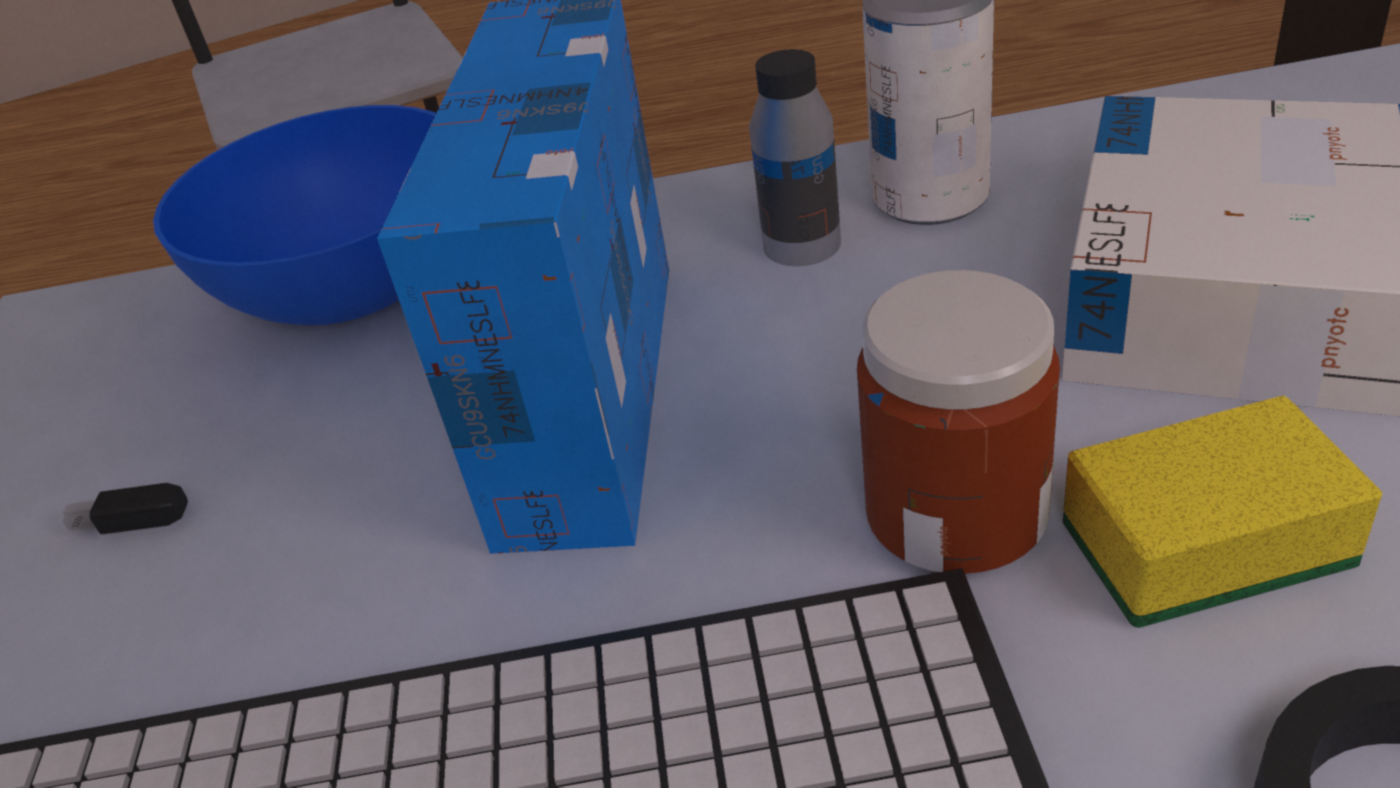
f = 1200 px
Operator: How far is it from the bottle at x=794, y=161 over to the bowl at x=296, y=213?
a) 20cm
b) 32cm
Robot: b
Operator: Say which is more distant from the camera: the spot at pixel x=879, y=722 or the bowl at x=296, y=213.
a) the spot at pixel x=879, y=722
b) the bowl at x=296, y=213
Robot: b
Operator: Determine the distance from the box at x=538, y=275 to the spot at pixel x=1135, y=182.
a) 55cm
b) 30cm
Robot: b
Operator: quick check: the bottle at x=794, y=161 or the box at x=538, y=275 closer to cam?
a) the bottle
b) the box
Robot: b
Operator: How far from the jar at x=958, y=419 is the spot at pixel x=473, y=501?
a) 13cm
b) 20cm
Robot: b
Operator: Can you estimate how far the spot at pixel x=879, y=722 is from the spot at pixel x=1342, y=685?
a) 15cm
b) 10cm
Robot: a
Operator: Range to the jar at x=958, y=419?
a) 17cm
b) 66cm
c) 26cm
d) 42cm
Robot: d
